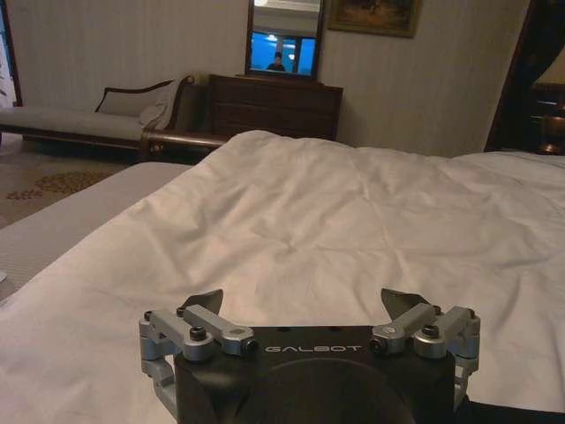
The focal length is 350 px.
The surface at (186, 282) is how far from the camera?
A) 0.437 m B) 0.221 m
A)

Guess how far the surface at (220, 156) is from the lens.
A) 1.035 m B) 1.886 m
A)

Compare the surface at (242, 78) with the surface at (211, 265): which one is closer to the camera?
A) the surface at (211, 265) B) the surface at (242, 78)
A)

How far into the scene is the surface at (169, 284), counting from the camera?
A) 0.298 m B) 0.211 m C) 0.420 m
C)

